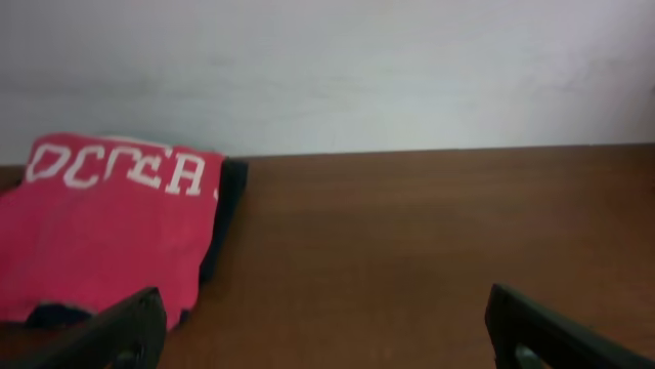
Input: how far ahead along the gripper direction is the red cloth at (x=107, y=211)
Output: About 0.204 m.
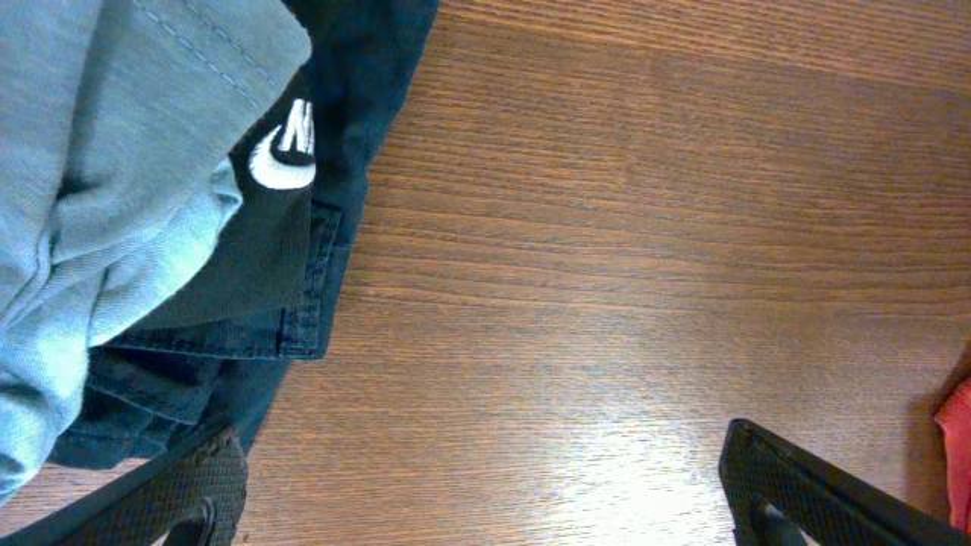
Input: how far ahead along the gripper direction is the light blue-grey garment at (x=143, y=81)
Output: About 0.024 m.
